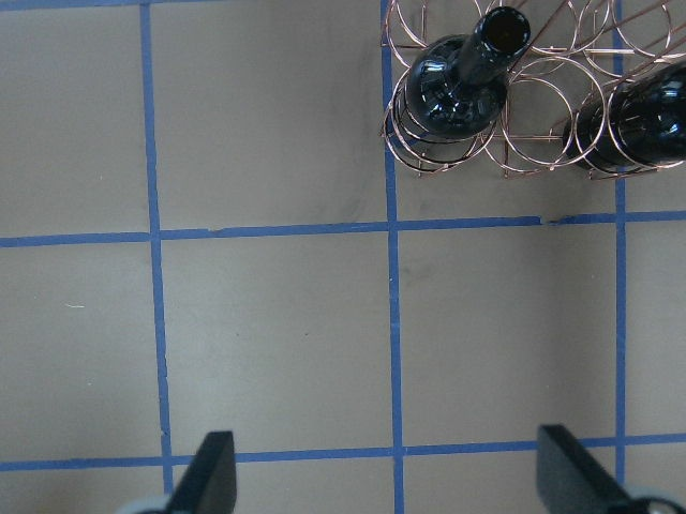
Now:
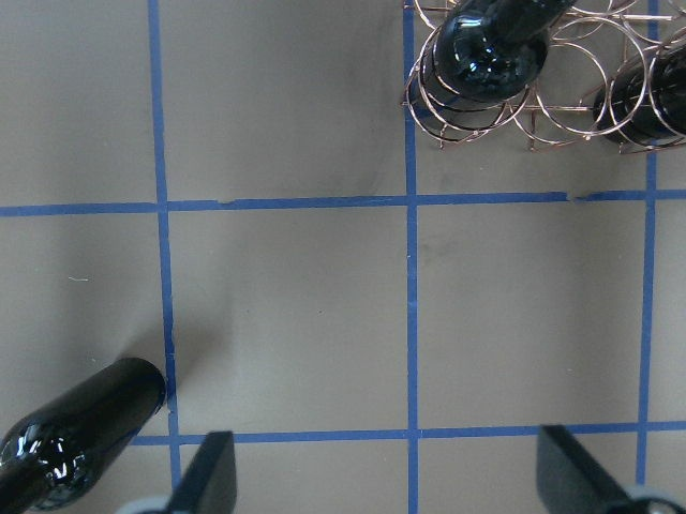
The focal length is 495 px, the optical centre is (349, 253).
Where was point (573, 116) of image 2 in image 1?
[545, 144]
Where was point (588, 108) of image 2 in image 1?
[559, 137]
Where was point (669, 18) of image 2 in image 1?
[632, 52]
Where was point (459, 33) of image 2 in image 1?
[425, 76]
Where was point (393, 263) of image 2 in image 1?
[376, 287]
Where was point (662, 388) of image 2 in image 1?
[638, 403]
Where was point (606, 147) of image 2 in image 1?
[576, 173]
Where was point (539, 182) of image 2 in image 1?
[514, 207]
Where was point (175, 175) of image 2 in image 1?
[167, 205]
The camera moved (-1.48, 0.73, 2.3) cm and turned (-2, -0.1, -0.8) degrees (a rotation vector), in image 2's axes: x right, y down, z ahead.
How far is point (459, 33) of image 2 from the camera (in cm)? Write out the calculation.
Match in image 1: (425, 76)
Lens distortion: small
Without the rotation = (425, 76) rotated by (2, 0.1, 0.8) degrees = (430, 57)
Parallax in x = 430 - 459 = -29 px
Pixels from centre = 430 - 349 = 81 px
Depth = (focal length · move right - pixels from centre · move ahead) / parallax = (495 · (-1.48) - 81 · 2.3) / (-29) = (-732.6 - 186.3) / (-29) = -918.9 / (-29) = 31.7 cm
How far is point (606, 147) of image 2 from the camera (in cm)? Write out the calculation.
Match in image 1: (576, 173)
Lens distortion: small
Without the rotation = (576, 173) rotated by (2, 0.1, 0.8) degrees = (580, 158)
Parallax in x = 580 - 606 = -26 px
Pixels from centre = 580 - 349 = 231 px
Depth = (focal length · move right - pixels from centre · move ahead) / parallax = (495 · (-1.48) - 231 · 2.3) / (-26) = (-732.6 - 531.3) / (-26) = -1263.9 / (-26) = 48.6 cm
